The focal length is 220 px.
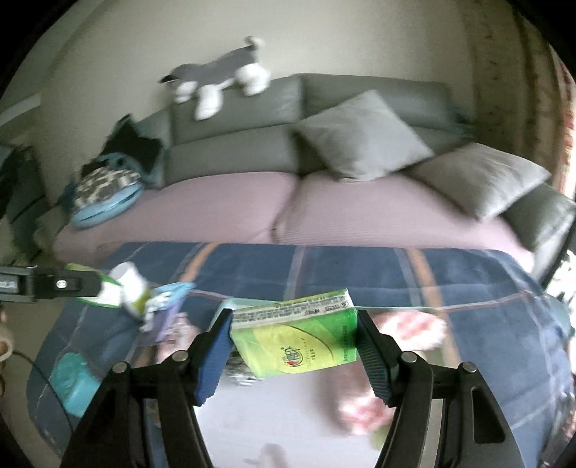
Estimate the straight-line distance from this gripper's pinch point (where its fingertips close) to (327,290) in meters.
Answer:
0.213

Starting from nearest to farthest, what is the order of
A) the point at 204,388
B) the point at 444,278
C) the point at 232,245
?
the point at 204,388 < the point at 444,278 < the point at 232,245

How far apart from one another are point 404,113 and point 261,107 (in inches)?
25.87

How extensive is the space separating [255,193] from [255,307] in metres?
0.629

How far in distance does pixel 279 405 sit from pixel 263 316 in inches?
6.69

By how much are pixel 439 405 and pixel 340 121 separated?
0.837 metres

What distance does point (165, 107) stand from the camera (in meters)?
1.014

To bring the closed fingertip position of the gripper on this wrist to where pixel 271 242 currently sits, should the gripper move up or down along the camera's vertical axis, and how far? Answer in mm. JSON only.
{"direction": "up", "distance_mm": 64}

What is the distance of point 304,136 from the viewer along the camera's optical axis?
80.9 cm

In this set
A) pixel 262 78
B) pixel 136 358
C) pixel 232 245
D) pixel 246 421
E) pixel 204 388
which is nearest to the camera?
pixel 204 388

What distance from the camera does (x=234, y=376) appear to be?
0.719 feet

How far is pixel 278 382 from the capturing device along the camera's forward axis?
227 mm

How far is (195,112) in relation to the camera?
2.943 ft

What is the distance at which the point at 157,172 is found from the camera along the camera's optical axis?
3.240ft

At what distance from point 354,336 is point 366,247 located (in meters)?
0.340

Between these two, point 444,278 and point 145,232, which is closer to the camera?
point 444,278

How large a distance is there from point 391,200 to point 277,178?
46.3cm

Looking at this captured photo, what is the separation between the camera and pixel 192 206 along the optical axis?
0.666 m

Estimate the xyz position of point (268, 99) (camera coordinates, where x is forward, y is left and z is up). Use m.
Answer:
(0.849, 0.106, 0.722)

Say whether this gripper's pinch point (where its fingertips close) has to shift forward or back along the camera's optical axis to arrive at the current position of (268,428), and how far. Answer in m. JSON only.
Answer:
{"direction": "forward", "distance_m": 0.053}

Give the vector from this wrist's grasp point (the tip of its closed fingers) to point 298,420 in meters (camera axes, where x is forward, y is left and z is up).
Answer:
(0.059, -0.006, -0.142)

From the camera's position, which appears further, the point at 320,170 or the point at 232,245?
the point at 320,170

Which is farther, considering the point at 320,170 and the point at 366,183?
the point at 320,170

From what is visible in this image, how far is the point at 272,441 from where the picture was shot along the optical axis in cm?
16.9

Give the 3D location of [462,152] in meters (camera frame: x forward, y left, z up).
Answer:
(0.534, -0.593, 0.351)

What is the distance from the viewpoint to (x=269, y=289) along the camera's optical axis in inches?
13.74

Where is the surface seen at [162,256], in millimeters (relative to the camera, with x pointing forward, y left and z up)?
(451, 299, -7)
